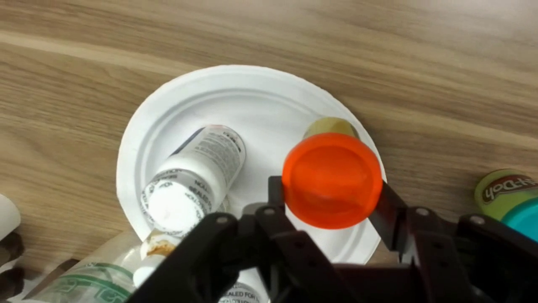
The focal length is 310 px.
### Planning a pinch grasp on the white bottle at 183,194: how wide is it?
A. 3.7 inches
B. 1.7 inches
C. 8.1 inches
B

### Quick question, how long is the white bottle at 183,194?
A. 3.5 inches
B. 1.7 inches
A

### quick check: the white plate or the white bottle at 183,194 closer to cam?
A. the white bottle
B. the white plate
A

